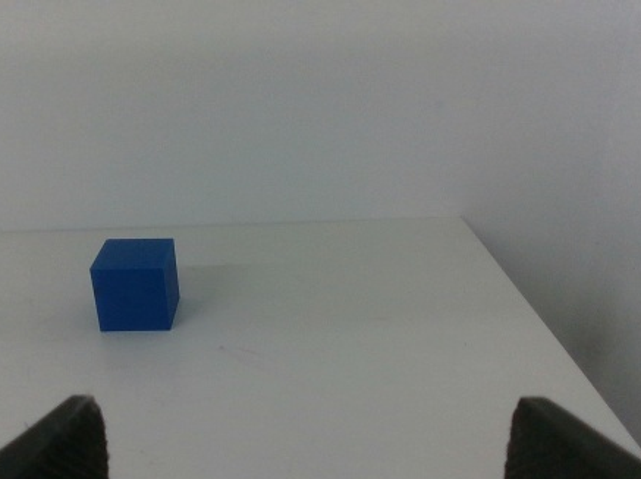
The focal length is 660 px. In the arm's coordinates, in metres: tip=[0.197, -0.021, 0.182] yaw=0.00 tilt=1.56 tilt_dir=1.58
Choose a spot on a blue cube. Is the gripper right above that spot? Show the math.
Blue cube: pixel (135, 286)
Going straight down, the gripper lands: below the image
Offset right in the image ≈ -0.109 m
Offset up in the image ≈ 0.322 m
Image right, in the arm's axes = (cos(yaw), sin(yaw)) = (cos(0.00), sin(0.00)) = (1.000, 0.000)
Image up, in the arm's axes = (-sin(yaw), cos(yaw)) = (0.000, 1.000)
Move = offset right × image right + offset up × image up = -0.109 × (1.000, 0.000) + 0.322 × (0.000, 1.000) = (-0.109, 0.322) m
New position = tip + move = (0.197, -0.021) + (-0.109, 0.322) = (0.088, 0.301) m
Distance to move = √((-0.109)² + 0.322²) = 0.340 m
Lined up (within 0.02 m)? 0.340 ≥ 0.02, so no
